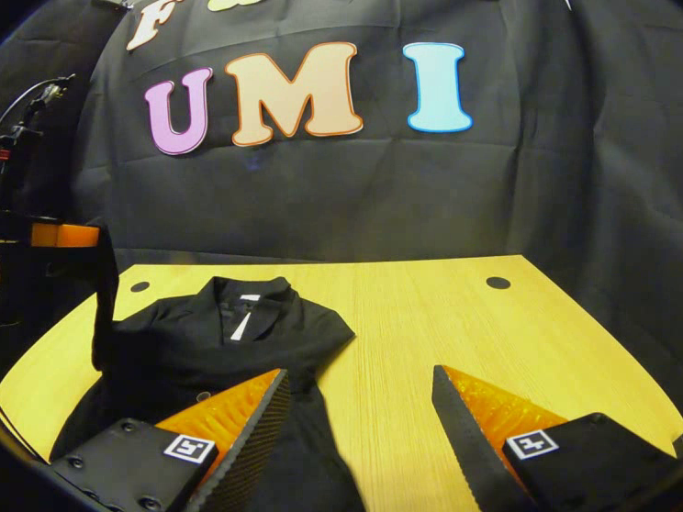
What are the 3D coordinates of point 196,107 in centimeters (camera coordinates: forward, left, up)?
(73.3, 43.9, 51.1)

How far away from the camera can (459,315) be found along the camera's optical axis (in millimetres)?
482

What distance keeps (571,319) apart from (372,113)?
687 mm

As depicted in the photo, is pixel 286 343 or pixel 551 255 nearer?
pixel 286 343

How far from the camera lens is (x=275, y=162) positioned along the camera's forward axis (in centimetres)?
78.1

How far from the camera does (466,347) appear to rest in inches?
15.70

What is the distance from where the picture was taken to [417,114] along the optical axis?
66.1cm

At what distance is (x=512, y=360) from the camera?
0.355 metres

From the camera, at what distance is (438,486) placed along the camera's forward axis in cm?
19.2

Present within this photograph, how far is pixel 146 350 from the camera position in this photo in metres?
0.373

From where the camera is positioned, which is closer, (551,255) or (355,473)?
(355,473)

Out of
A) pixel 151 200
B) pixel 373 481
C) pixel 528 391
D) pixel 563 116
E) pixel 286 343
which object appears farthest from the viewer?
pixel 151 200

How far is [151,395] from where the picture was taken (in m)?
0.297

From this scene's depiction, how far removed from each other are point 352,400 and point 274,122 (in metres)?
0.758

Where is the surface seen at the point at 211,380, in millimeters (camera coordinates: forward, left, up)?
(333, 170, -179)

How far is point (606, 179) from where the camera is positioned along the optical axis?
22.49 inches

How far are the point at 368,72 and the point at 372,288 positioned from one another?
60.4cm

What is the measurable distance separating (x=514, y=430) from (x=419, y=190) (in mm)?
725

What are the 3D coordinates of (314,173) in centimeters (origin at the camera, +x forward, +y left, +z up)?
(77.6, 7.2, 24.9)

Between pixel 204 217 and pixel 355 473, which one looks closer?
pixel 355 473

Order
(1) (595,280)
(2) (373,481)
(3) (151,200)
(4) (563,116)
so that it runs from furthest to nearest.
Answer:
(3) (151,200) → (1) (595,280) → (4) (563,116) → (2) (373,481)

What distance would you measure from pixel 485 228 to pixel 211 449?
0.801m

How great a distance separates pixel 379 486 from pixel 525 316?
0.403 meters
